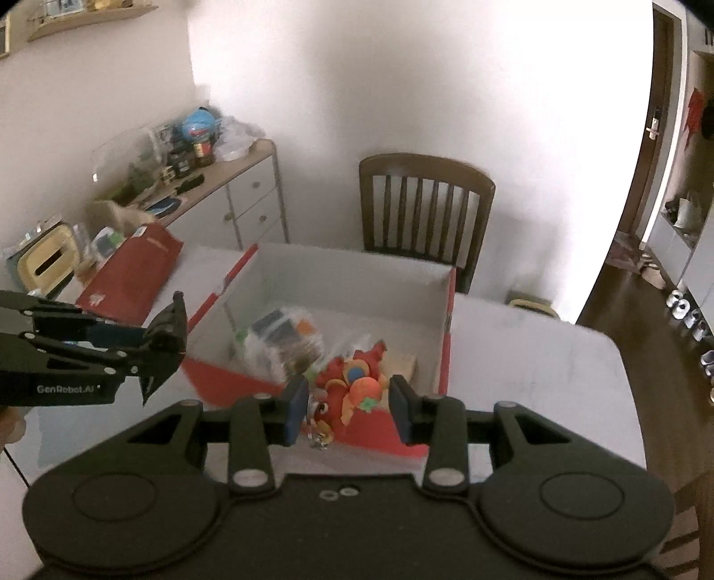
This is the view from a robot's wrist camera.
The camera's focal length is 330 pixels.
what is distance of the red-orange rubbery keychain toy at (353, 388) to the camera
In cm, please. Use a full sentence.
The red-orange rubbery keychain toy at (353, 388) has a depth from the camera of 13.5 cm.
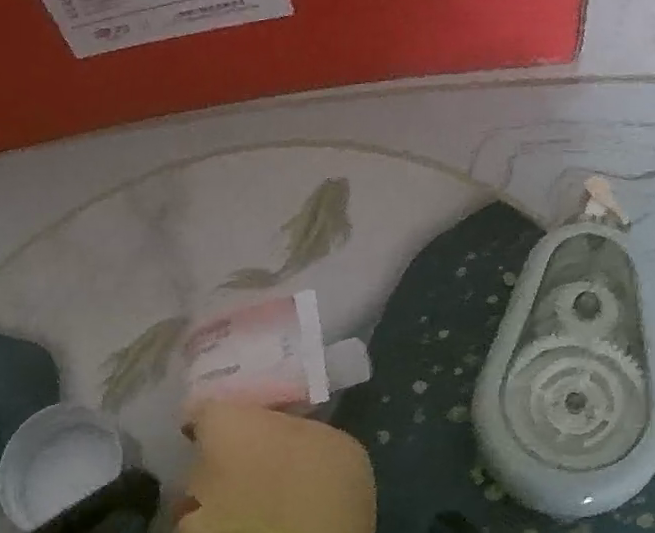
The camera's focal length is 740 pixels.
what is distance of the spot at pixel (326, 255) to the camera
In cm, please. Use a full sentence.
The spot at pixel (326, 255) has a depth from the camera of 23.0 cm.
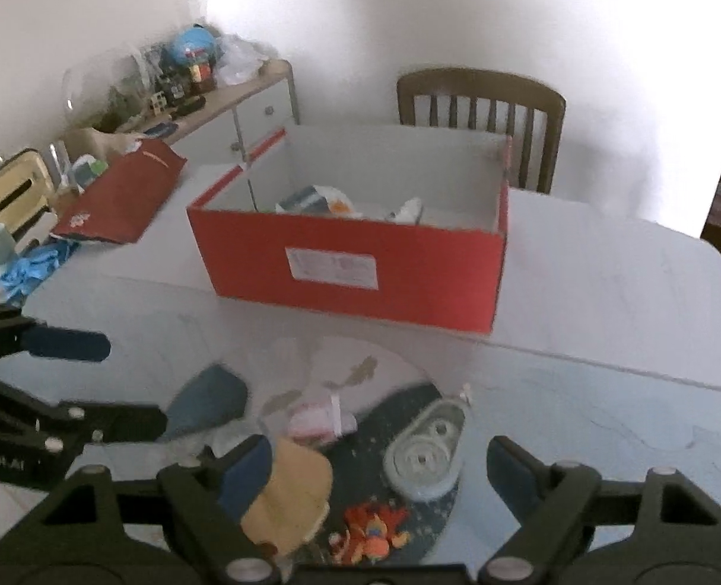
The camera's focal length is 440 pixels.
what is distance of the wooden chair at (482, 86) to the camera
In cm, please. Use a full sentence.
The wooden chair at (482, 86) has a depth from the camera of 104.4 cm.
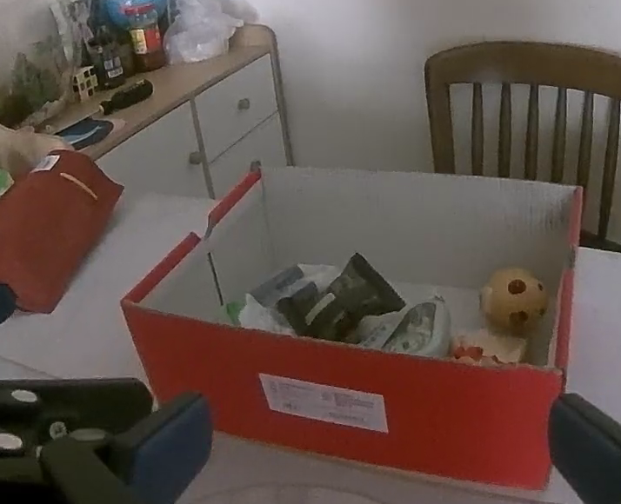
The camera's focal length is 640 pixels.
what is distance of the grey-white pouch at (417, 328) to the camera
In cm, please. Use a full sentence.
The grey-white pouch at (417, 328) has a depth from the camera of 44.2 cm.
